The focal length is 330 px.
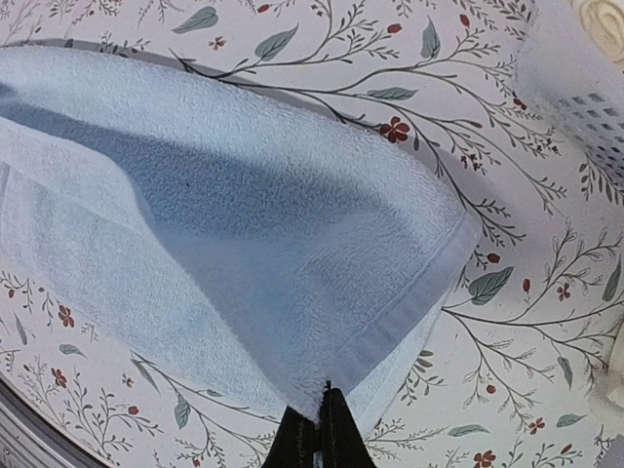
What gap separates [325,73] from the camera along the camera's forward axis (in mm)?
180

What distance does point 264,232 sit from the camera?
178 millimetres

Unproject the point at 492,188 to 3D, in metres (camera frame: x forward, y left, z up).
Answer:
(0.175, -0.105, 0.025)

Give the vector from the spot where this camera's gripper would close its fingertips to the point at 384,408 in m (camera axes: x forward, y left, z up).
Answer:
(0.090, -0.043, -0.057)

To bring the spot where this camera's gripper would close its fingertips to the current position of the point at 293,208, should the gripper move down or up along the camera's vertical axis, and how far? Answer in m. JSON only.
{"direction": "up", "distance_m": 0.065}

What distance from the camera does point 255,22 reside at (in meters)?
0.181

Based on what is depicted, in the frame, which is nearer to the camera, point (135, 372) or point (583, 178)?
point (583, 178)

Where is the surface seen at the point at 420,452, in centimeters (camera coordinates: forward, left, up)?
(18.3, -7.2, -15.0)

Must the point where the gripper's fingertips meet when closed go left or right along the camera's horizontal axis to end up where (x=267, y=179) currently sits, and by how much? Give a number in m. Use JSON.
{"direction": "left", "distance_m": 0.026}

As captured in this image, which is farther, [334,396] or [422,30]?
[422,30]

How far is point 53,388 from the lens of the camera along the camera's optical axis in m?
0.204

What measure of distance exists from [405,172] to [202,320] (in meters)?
0.143

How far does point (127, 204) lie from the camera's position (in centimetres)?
18.6

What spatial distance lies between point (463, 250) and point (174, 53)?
214 mm

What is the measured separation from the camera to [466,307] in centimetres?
17.8

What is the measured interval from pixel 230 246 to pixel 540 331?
0.661 feet

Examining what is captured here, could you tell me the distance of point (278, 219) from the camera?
0.178 meters

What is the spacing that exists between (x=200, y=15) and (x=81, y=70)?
95mm

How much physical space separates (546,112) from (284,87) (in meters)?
0.155

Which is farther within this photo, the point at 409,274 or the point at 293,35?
the point at 293,35

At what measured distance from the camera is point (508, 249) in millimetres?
175

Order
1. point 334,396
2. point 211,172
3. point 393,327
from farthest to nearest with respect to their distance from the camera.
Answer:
point 211,172, point 393,327, point 334,396

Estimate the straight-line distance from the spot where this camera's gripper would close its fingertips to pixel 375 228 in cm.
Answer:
9.6

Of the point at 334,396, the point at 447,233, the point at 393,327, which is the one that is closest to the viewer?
the point at 334,396

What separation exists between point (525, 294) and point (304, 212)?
5.69 inches

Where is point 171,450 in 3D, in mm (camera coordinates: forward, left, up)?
(196, 107, -165)

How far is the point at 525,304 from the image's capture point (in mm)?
175
